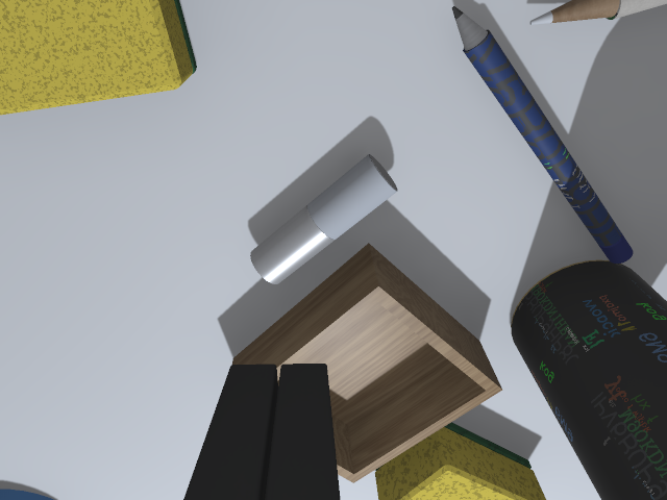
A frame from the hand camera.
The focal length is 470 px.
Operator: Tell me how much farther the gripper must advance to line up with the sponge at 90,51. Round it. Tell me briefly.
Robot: Looks like 8 cm.
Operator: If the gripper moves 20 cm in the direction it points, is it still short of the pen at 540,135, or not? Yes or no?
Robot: No.
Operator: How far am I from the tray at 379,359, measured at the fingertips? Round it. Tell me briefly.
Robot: Close to 15 cm.
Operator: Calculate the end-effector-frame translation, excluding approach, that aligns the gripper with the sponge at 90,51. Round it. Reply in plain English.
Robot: 6 cm left and 6 cm up to line up with the sponge at 90,51.
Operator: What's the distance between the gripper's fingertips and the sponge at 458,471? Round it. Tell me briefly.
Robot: About 19 cm straight-line.
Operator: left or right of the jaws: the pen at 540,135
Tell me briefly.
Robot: The pen at 540,135? right.
